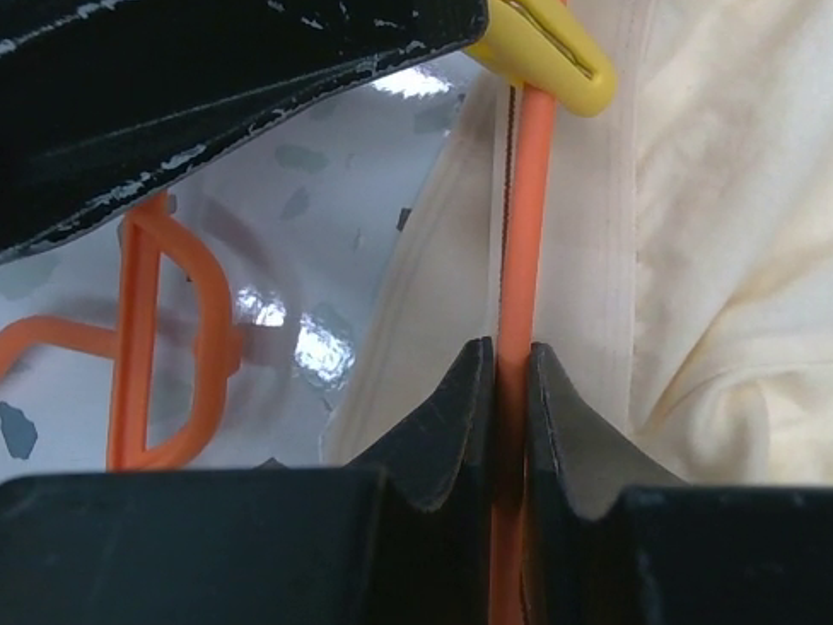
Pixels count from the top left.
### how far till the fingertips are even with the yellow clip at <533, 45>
1.0 in or so.

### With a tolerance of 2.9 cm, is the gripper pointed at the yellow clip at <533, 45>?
nope

